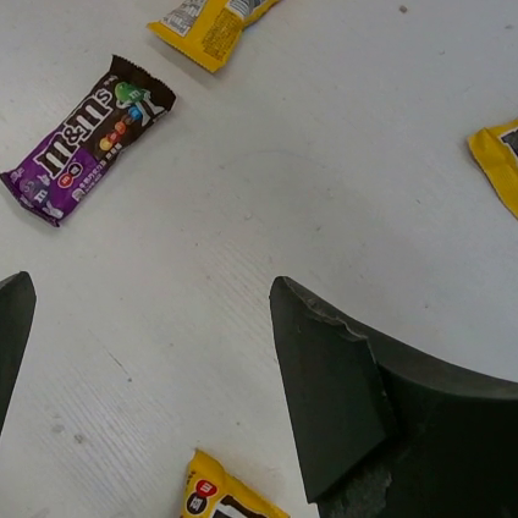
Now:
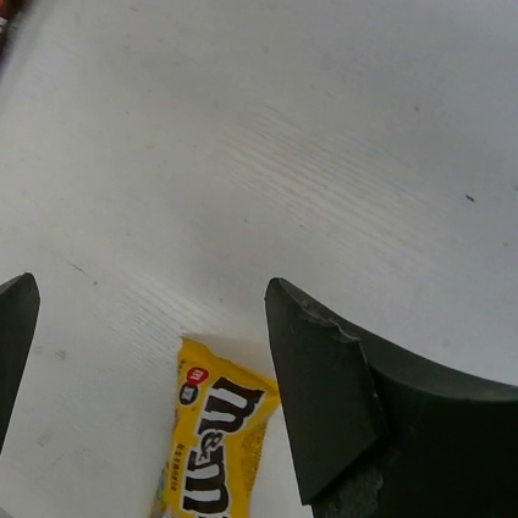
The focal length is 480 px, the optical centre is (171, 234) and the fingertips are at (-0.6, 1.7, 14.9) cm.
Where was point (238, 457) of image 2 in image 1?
out of view
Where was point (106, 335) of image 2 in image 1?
[127, 430]
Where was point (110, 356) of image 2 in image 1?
[125, 450]
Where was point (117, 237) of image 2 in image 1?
[160, 344]
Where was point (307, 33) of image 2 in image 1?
[351, 224]
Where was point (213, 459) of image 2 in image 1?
out of view
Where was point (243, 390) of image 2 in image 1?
[248, 512]
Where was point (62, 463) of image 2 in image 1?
out of view
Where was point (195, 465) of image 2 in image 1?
out of view
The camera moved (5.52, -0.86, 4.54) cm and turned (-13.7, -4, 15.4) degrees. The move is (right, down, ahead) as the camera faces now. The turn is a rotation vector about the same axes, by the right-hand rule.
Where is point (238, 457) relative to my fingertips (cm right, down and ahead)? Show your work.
Match in image 1: out of view, so can't triangulate
Depth by eye ≈ 24.6 cm
Right of the camera = (x - centre x) × depth / focal length = (238 - 171) × 24.6 / 480 = 3.4 cm
Down from the camera = (y - centre y) × depth / focal length = (457 - 234) × 24.6 / 480 = 11.4 cm
Offset = (right, down, depth) - fingertips = (3.4, 11.4, 24.6) - (-0.6, 1.7, 14.9) = (4.0, 9.7, 9.7) cm
Between the fingers? no
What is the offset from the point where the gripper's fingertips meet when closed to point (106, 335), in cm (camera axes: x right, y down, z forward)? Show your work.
Match in image 1: (127, 430)
Lens distortion: small
With the camera's turn undone = (127, 430) rotated by (13.7, 4, -15.4) degrees = (197, 307)
Parallax in x = 197 - 106 = 91 px
Pixels from centre = 197 - 171 = 26 px
Depth = (focal length × move right - pixels from centre × move ahead) / parallax = (480 × 5.52 - 26 × 4.54) / 91 = (2649.6 - 118.04) / 91 = 2531.56 / 91 = 27.8 cm
Right of the camera = (x - centre x) × depth / focal length = (106 - 171) × 27.8 / 480 = -3.8 cm
Down from the camera = (y - centre y) × depth / focal length = (335 - 234) × 27.8 / 480 = 5.8 cm
Offset = (right, down, depth) - fingertips = (-3.8, 5.8, 27.8) - (-0.6, 1.7, 14.9) = (-3.2, 4.1, 12.9) cm
Between the fingers? no
